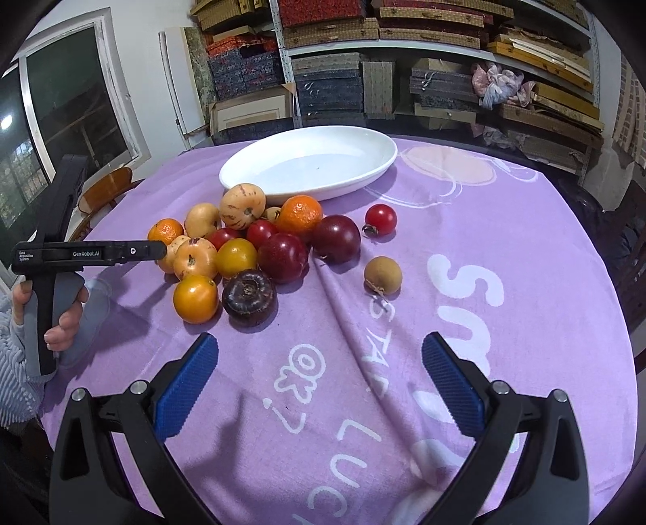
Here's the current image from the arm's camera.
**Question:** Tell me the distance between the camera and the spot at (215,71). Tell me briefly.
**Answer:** 126.0 cm, roughly.

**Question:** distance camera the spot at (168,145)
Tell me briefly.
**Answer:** It's roughly 125.3 cm from the lens.

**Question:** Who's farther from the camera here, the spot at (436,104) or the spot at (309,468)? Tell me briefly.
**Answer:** The spot at (436,104) is the more distant one.

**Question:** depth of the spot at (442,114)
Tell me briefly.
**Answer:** 102.9 cm.

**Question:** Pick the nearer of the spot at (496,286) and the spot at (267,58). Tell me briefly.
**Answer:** It's the spot at (496,286).

